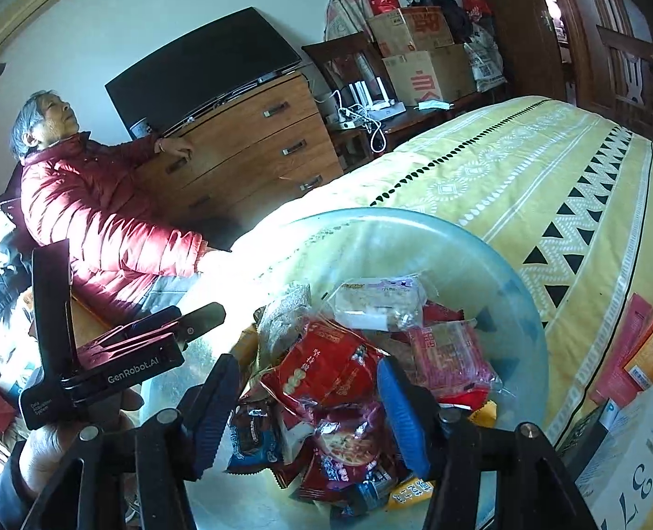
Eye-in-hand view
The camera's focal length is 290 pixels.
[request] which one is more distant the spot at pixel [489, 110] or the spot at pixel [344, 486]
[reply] The spot at pixel [489, 110]
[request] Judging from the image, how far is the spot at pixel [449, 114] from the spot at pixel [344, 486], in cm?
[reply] About 162.2 centimetres
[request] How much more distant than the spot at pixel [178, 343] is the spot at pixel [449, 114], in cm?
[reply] About 113.6 centimetres
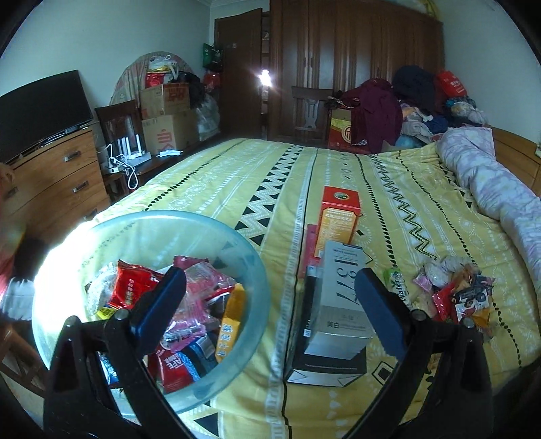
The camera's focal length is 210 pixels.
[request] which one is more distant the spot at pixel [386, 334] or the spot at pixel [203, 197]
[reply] The spot at pixel [203, 197]
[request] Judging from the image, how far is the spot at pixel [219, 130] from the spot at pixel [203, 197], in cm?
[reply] About 169.5 centimetres
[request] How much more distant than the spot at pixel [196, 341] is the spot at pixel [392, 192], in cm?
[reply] About 57.0 centimetres
